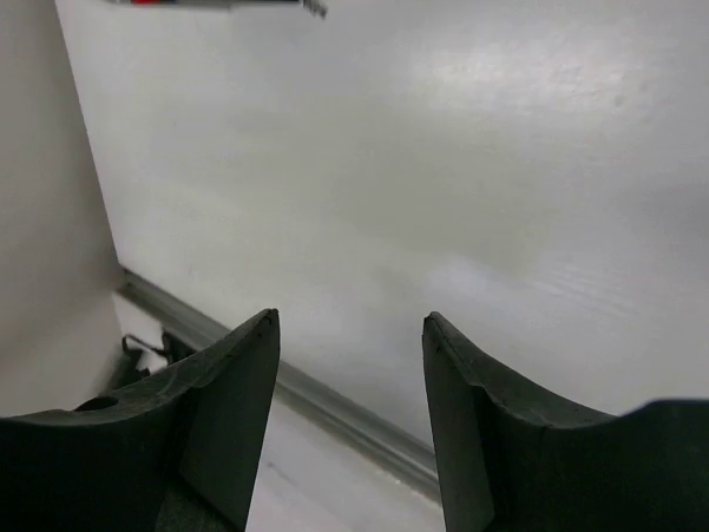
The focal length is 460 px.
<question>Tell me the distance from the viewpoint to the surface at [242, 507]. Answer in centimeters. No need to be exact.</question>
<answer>11 centimeters.</answer>
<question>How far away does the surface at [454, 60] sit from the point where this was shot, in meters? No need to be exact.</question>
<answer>0.30 meters.</answer>
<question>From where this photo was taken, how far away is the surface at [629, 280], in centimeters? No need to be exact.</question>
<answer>27 centimeters.</answer>
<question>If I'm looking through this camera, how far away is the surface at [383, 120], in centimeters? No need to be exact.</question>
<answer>36 centimeters.</answer>
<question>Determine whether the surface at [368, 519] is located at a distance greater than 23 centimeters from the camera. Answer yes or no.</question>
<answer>Yes.</answer>
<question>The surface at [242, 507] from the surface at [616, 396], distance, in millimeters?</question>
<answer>282 millimeters.</answer>
